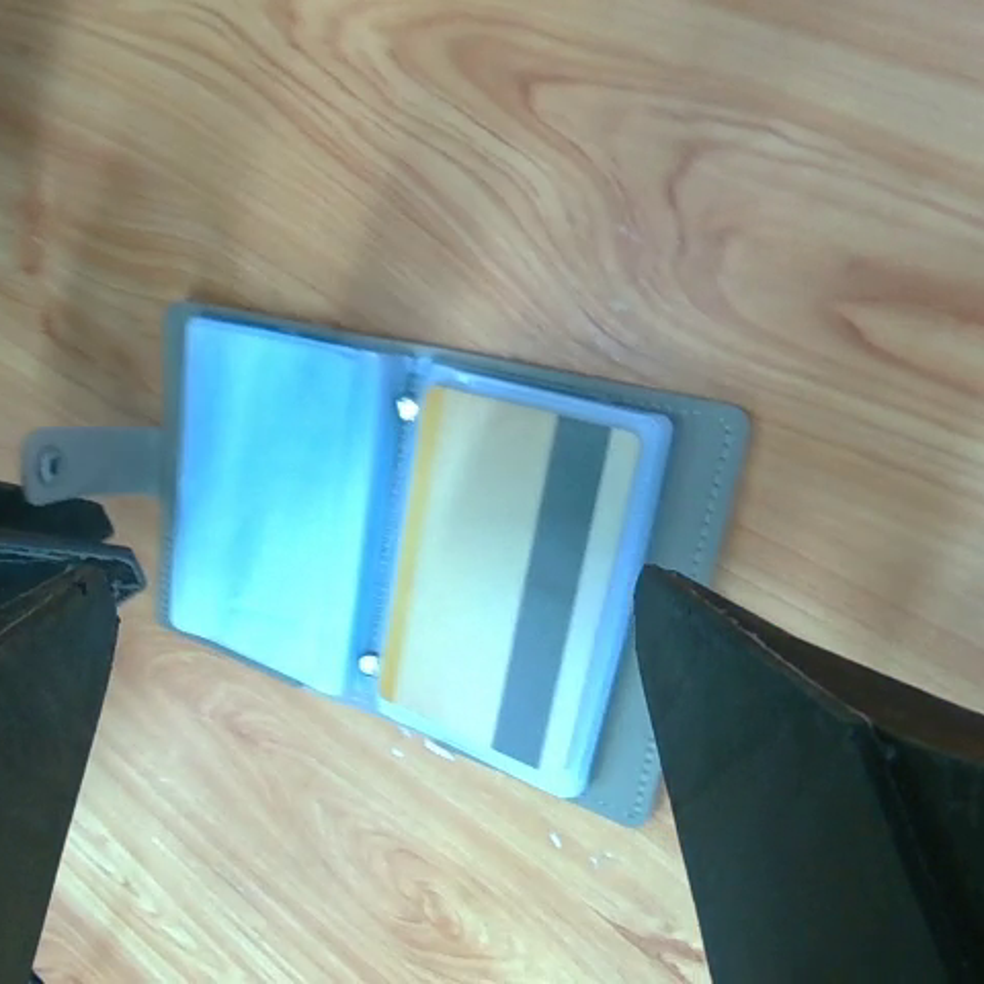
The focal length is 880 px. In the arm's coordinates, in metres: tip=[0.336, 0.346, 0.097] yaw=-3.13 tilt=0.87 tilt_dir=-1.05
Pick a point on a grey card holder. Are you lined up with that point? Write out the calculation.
Grey card holder: pixel (427, 497)
Going straight down, the gripper lands at: (500, 523)
Error right in the picture ≈ -0.020 m
Error up in the picture ≈ 0.005 m
Picture right, in the arm's axes = (cos(yaw), sin(yaw)) = (cos(-3.13), sin(-3.13)) = (-1.000, -0.012)
Picture up, in the arm's axes = (-sin(yaw), cos(yaw)) = (0.012, -1.000)
Move = error right × picture right + error up × picture up = -0.020 × (-1.000, -0.012) + 0.005 × (0.012, -1.000) = (0.020, -0.005) m
Goal = tip + move = (0.336, 0.346) + (0.020, -0.005) = (0.356, 0.341) m
Length of the move = √(0.020² + (-0.005)²) = 0.021 m
Lined up (within 0.02 m)? 0.021 ≥ 0.02, so no
